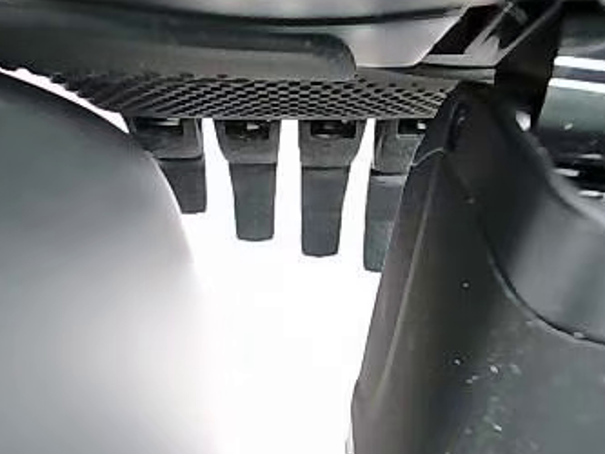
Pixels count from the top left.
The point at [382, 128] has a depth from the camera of 130 mm.
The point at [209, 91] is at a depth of 87 mm.
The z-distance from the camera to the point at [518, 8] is 66 mm.
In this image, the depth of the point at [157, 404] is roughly 75 mm.
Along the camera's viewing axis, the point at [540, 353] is 58 mm out.
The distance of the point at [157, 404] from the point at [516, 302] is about 49 mm.
